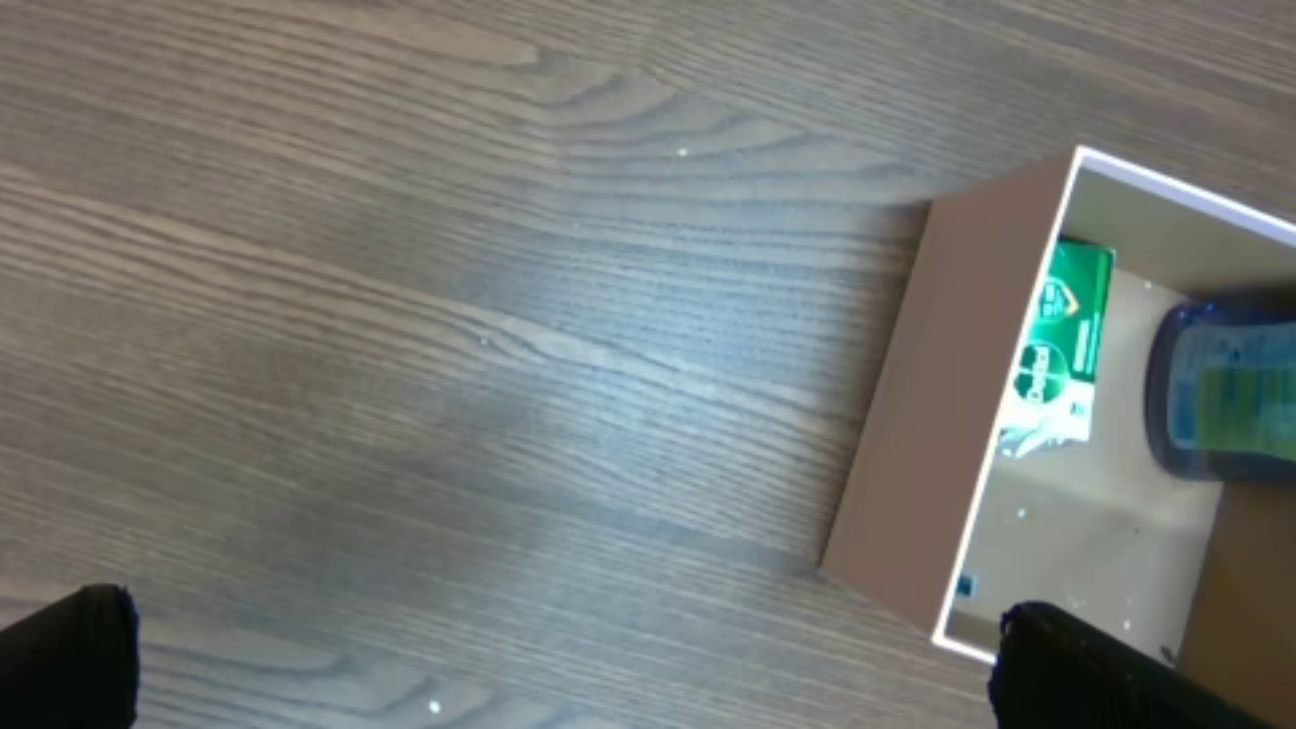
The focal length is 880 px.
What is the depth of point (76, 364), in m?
0.372
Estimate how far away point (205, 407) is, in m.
0.377
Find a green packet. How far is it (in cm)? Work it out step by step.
Position in the image: (1049, 391)
Opposite edges: (1042, 446), (1070, 243)
Span in the image = sqrt((1070 - 1042)^2 + (446 - 243)^2) = 205 px
Actual span ≈ 9.2 cm
Distance = focal length * actual span / span in the image = 880 * 9.2 / 205 = 39.5 cm
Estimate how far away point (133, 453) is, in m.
0.373
